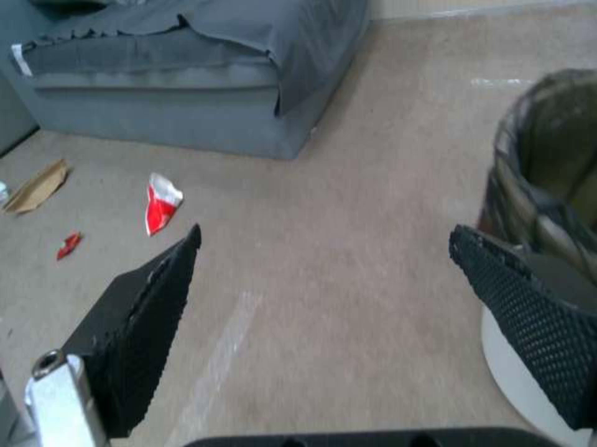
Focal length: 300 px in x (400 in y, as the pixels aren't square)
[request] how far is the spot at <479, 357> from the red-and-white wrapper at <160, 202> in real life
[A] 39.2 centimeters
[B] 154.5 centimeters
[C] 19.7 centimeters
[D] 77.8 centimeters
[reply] D
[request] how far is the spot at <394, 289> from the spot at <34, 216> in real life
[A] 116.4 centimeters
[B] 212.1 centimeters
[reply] A
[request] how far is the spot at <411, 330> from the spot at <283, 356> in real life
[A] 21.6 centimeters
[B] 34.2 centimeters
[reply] A
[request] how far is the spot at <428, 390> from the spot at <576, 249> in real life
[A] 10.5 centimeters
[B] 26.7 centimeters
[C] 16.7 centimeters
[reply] B
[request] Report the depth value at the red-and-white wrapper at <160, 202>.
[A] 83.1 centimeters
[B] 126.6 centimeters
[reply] A
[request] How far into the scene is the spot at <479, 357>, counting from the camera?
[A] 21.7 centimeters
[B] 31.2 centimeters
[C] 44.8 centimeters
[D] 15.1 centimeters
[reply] C
